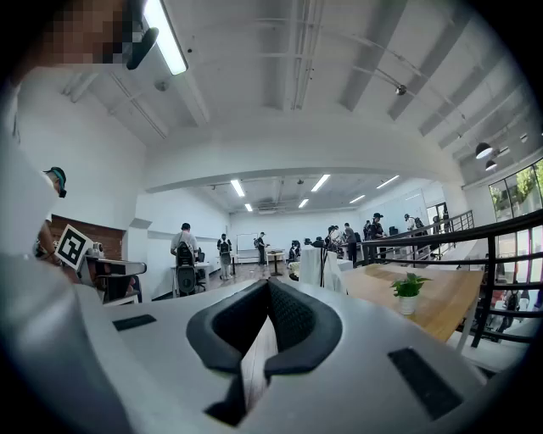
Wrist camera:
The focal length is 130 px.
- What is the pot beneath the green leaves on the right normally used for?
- Holding a plant
- What distance is the spot at [321, 267] from the camera at?
- 0.72m from the camera.
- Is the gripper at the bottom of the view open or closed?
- Nearly closed, tips together
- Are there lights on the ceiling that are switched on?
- Yes, they are lit
- What's the depth to the point at [349, 214]?
- Somewhere near 5.99m.
- Now find how far the spot at [321, 267] is from the point at [287, 269].
- Looks like 4.45m.
